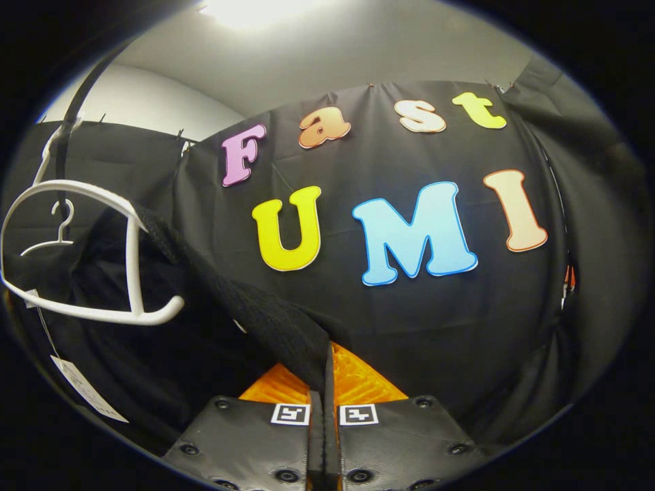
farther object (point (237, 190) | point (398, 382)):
point (237, 190)
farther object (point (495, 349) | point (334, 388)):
point (495, 349)
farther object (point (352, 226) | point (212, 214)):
point (212, 214)
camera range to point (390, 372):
52 centimetres
